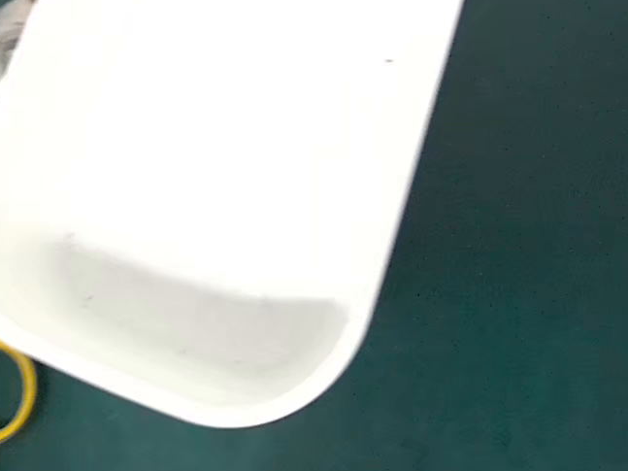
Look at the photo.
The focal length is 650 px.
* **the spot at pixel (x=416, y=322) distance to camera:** 0.293 m
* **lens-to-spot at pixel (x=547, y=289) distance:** 0.297 m
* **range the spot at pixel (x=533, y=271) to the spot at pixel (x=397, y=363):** 0.067 m
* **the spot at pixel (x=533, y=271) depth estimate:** 0.299 m
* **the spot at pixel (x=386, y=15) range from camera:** 0.328 m
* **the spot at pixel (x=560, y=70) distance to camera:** 0.324 m
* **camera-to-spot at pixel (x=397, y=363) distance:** 0.289 m
